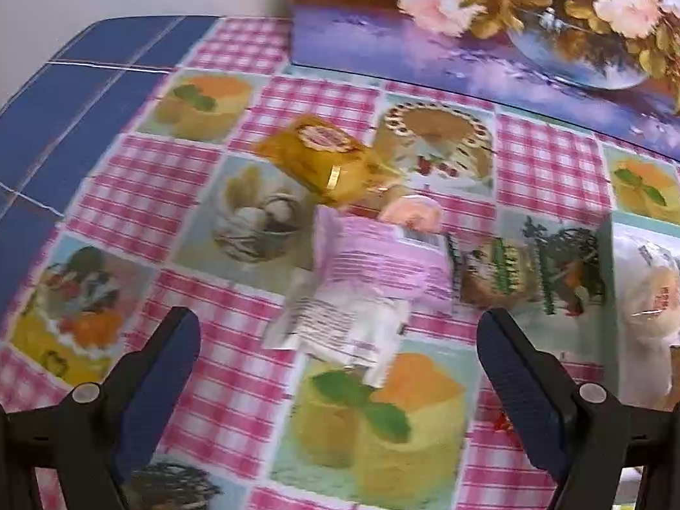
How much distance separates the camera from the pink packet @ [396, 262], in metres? I'd say 0.241 m.
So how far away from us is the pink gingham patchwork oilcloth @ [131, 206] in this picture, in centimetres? 32.5 cm, roughly.
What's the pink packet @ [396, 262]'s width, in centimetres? Roughly 4.4 cm.
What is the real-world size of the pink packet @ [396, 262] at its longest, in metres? Around 0.095 m long.
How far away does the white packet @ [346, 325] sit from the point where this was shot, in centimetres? That's 24.3 cm.
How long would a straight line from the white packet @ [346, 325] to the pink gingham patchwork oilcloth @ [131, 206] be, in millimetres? About 222 mm.
